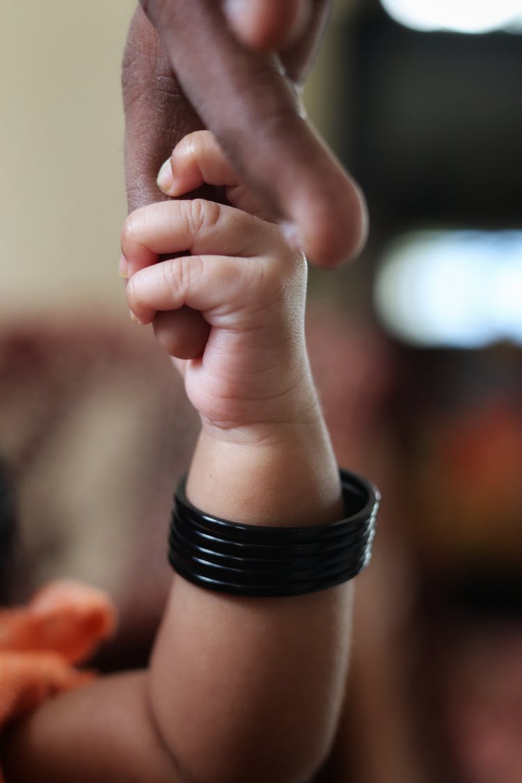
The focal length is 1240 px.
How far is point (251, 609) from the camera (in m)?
0.272
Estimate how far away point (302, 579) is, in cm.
26.6
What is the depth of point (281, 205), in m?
0.184
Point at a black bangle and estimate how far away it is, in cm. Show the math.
Pixel: (273, 548)
Opposite edges: (168, 557), (372, 539)
Apparent size = sqrt((372 - 168)**2 + (557 - 539)**2) = 205 px
Actual size ~ 4.4 cm
Distance = focal length * actual size / apparent size = 1240 * 4.4 / 205 = 26.6 cm
